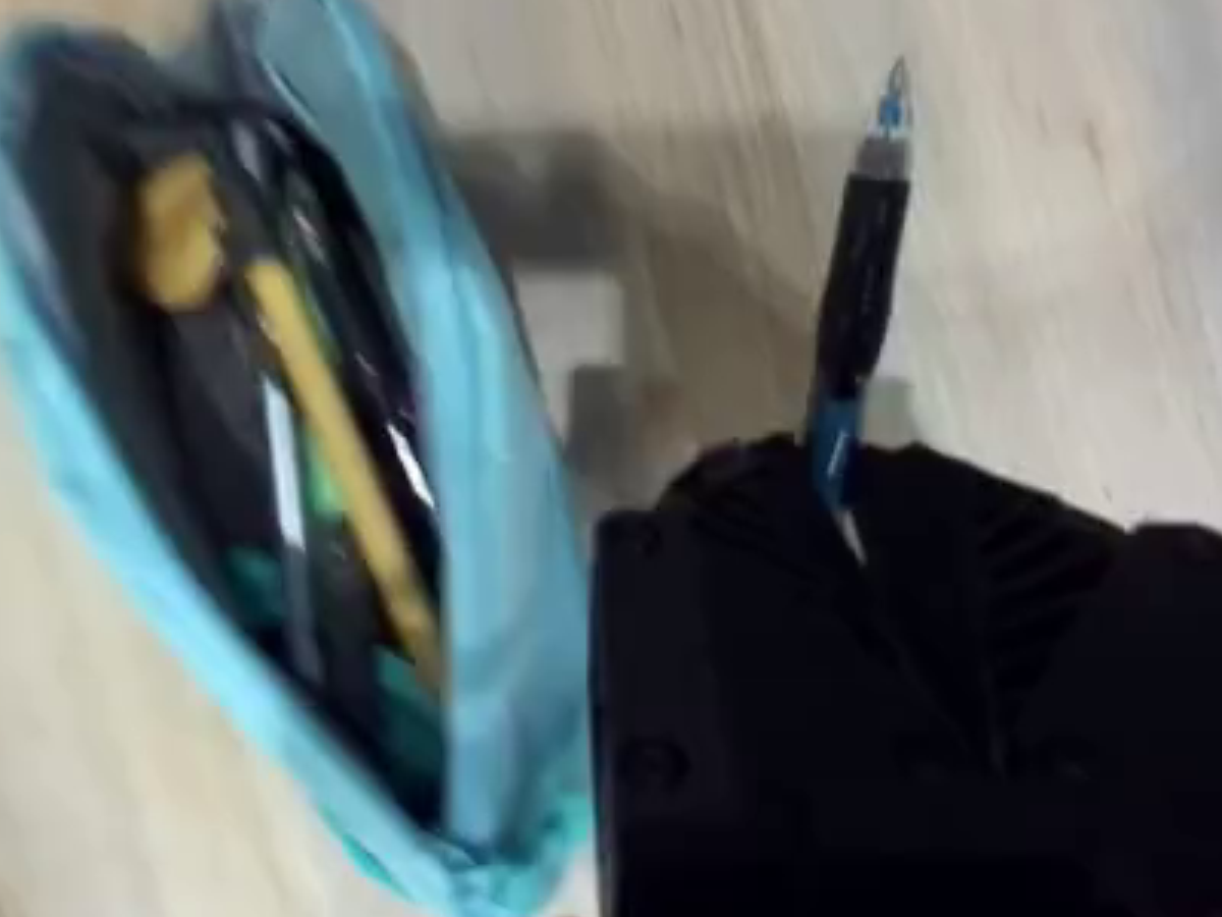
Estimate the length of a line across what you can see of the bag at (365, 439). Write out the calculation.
Actual size ≈ 9.2 cm
Endpoints: (84, 533), (536, 383)
Apparent size = √((536 - 84)² + (533 - 383)²) = 476 px
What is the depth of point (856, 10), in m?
0.289
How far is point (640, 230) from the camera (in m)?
0.298
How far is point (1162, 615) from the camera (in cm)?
14.1
